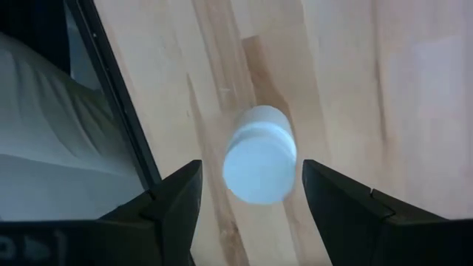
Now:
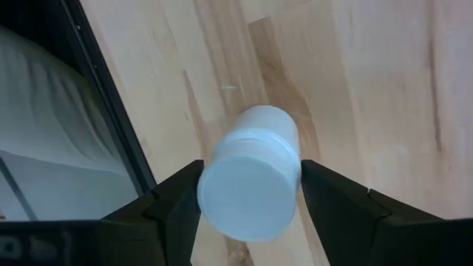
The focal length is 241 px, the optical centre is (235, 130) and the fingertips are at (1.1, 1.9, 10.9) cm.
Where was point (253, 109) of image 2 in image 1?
[256, 109]
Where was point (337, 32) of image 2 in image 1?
[310, 49]
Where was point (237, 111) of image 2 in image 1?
[231, 109]
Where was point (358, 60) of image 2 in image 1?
[326, 71]
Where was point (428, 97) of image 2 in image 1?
[375, 100]
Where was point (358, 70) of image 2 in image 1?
[325, 79]
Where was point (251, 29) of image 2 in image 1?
[244, 44]
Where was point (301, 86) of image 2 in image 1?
[282, 90]
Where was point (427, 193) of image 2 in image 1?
[377, 173]
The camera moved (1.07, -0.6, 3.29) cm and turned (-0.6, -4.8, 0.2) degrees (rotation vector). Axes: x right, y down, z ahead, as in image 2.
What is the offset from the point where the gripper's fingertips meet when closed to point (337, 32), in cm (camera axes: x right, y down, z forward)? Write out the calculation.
In image 1: (310, 49)
Lens distortion: small
Without the rotation = (310, 49) rotated by (0.6, 4.8, -0.2) degrees = (333, 43)
Disparity in y = 43 − 32 = 11 px
Pixels from centre = 43 − 130 = -87 px
Depth = (focal length × move down − pixels from centre × move ahead) / disparity = (241 × (-0.6) − (-87) × 3.29) / 11 = (-144.6 − (-286.23)) / 11 = 141.63 / 11 = 12.9 cm
Right of the camera = (x − centre x) × depth / focal length = (337 − 235) × 12.9 / 241 = 5.5 cm
Down from the camera = (y − centre y) × depth / focal length = (32 − 130) × 12.9 / 241 = -5.2 cm
From the fingertips = (right, down, depth) − fingertips = (5.5, -5.2, 12.9) − (1.1, 1.9, 10.9) = (4.4, -7.1, 2.0) cm
Is that point where the fingertips would close? no
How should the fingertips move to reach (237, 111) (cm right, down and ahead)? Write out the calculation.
In image 1: (231, 109)
Lens distortion: small
Without the rotation = (231, 109) rotated by (0.6, 4.8, -0.2) degrees = (251, 106)
Disparity in x = 251 − 237 = 14 px
Pixels from centre = 251 − 235 = 16 px
Depth = (focal length × move right − pixels from centre × move ahead) / disparity = (241 × 1.07 − 16 × 3.29) / 14 = (257.87 − 52.64) / 14 = 205.23 / 14 = 14.7 cm
Right of the camera = (x − centre x) × depth / focal length = (237 − 235) × 14.7 / 241 = 0.1 cm
Down from the camera = (y − centre y) × depth / focal length = (111 − 130) × 14.7 / 241 = -1.2 cm
From the fingertips = (right, down, depth) − fingertips = (0.1, -1.2, 14.7) − (1.1, 1.9, 10.9) = (-1.0, -3.1, 3.8) cm
Is that point where the fingertips would close? no
